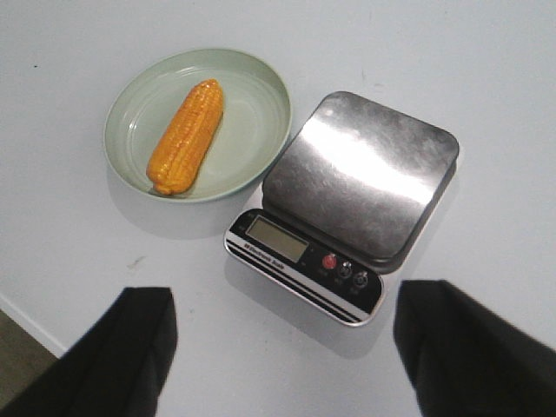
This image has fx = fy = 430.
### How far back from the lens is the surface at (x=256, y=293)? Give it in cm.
37.8

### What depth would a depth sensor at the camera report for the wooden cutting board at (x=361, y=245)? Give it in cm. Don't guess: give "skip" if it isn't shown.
skip

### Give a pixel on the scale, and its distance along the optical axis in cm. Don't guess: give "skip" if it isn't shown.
(x=351, y=200), 36.8cm

